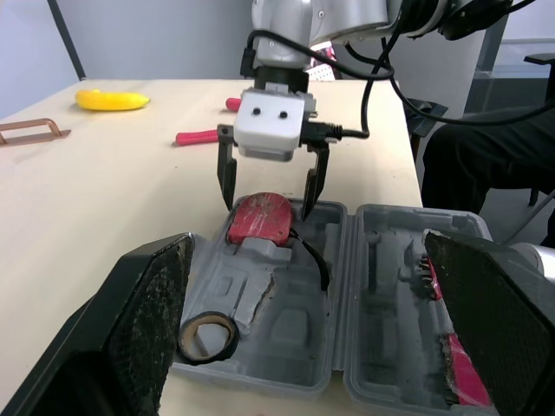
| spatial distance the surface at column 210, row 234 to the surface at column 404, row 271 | 0.188 m |
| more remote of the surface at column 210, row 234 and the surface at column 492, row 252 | the surface at column 210, row 234 |
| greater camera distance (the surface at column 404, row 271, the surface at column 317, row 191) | the surface at column 317, row 191 |
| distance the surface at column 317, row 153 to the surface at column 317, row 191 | 0.039 m |
